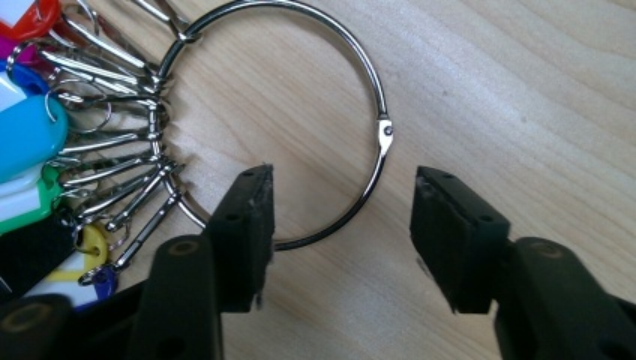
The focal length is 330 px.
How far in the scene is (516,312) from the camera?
0.208 ft

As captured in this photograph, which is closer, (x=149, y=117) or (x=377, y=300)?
(x=149, y=117)

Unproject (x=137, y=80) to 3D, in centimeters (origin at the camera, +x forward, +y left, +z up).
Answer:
(10.9, 6.1, 3.4)

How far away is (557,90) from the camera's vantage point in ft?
0.40

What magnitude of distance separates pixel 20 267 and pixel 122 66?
0.266ft

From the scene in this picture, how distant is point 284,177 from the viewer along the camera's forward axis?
0.410ft

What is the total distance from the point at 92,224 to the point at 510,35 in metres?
0.17

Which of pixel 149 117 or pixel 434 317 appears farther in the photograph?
pixel 434 317

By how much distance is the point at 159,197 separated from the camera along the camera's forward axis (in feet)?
0.40

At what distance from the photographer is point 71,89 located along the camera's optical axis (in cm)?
11.3

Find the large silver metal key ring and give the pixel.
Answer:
[380, 96]

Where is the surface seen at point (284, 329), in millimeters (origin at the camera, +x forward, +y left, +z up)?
(134, 14, -62)

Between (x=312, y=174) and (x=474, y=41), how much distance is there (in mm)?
76

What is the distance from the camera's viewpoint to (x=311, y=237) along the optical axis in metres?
0.13

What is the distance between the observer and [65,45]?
0.10m

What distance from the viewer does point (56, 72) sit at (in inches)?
4.19

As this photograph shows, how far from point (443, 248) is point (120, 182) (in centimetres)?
11.3
